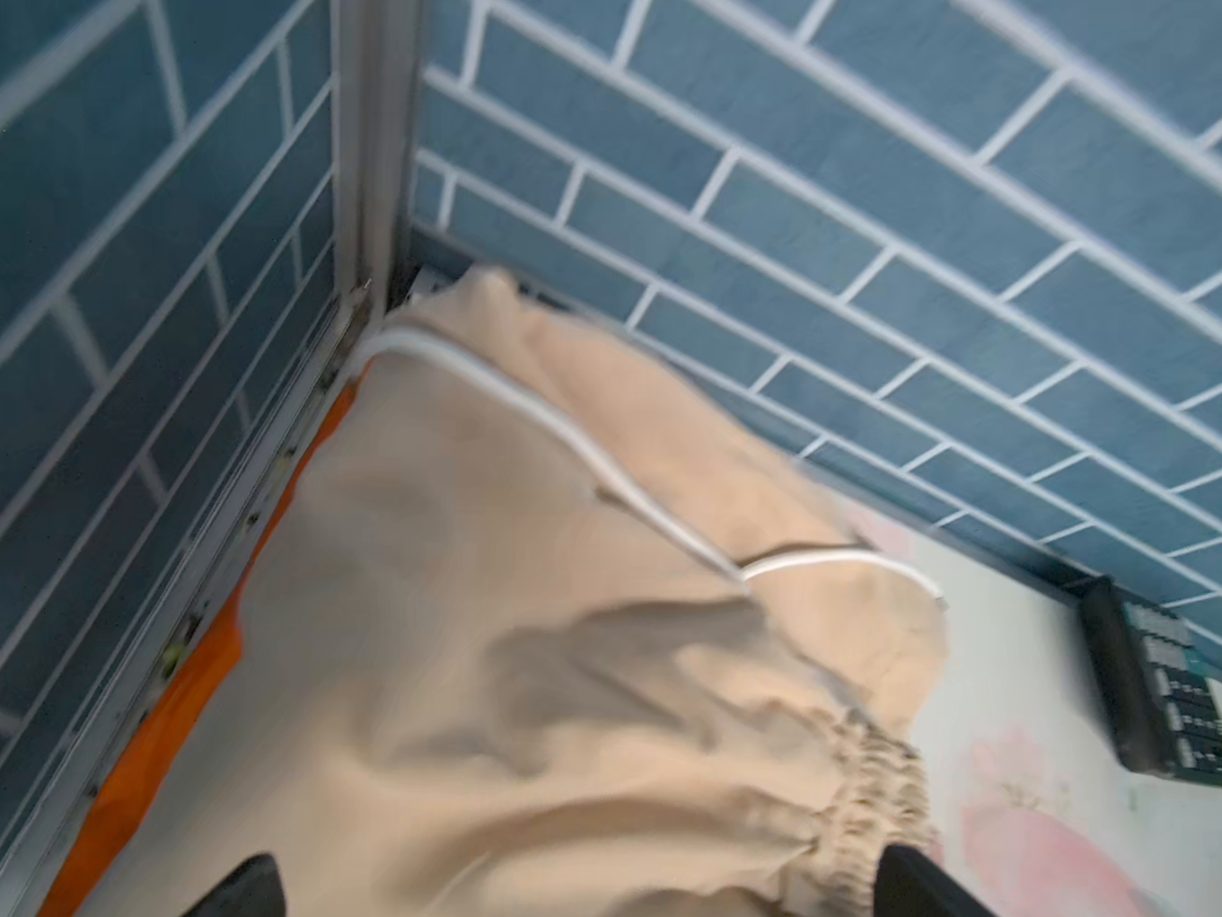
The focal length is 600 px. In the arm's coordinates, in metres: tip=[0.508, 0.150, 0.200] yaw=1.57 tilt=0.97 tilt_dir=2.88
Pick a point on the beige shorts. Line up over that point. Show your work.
Beige shorts: at (531, 684)
Spot straight below the gripper: (453, 860)
Gap right in the picture ≈ 0.020 m
Gap up in the picture ≈ 0.047 m
Picture right, in the arm's axes = (cos(yaw), sin(yaw)) = (cos(1.57), sin(1.57)) = (0.001, 1.000)
Picture up, in the arm's axes = (-sin(yaw), cos(yaw)) = (-1.000, 0.001)
Move = gap right × picture right + gap up × picture up = 0.020 × (0.001, 1.000) + 0.047 × (-1.000, 0.001) = (-0.047, 0.020) m
New position = tip + move = (0.508, 0.150) + (-0.047, 0.020) = (0.461, 0.170) m
Distance to move = √((-0.047)² + 0.020²) = 0.051 m
Already lined up (within 0.02 m)? 0.051 ≥ 0.02, so no
